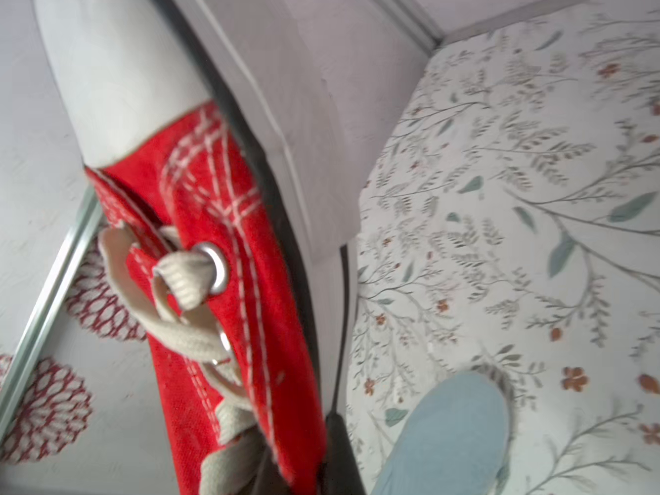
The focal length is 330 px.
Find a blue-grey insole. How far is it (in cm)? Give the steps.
Position in the image: (439, 469)
Opposite edges: (396, 441), (488, 488)
Size in pixels = sqrt((488 - 396)^2 + (488 - 441)^2) = 103 px
Physical size ≈ 8.9 cm
Depth = focal length * physical size / size in pixels = 330 * 8.9 / 103 = 28.5 cm
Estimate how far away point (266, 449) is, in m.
0.08
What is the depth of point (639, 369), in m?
0.21
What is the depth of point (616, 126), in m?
0.28
